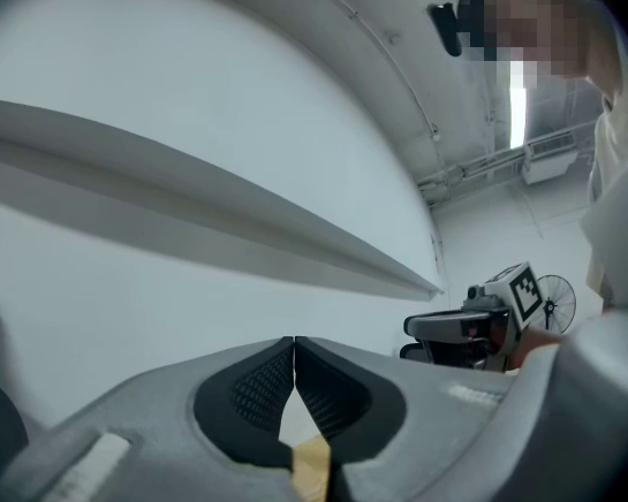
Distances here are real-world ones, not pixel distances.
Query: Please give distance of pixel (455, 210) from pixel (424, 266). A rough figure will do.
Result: 226 cm.
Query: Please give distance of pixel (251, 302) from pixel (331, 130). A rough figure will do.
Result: 77 cm.
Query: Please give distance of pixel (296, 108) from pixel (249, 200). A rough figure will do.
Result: 45 cm.
